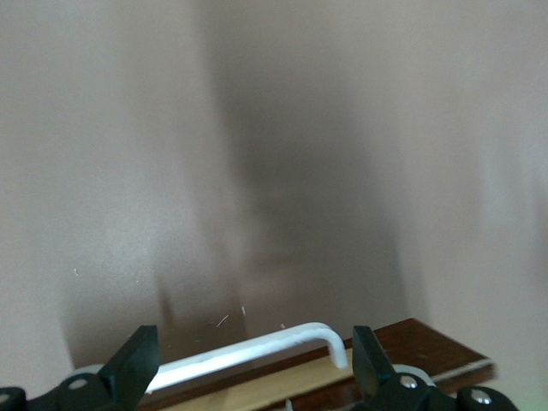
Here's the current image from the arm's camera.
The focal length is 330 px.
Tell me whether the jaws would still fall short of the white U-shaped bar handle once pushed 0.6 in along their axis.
yes
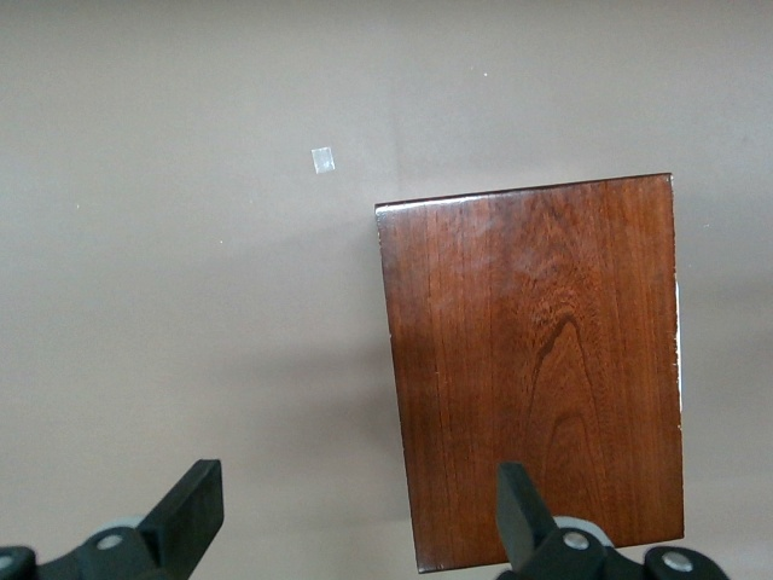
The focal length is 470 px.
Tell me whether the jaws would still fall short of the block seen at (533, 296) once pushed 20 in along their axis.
no
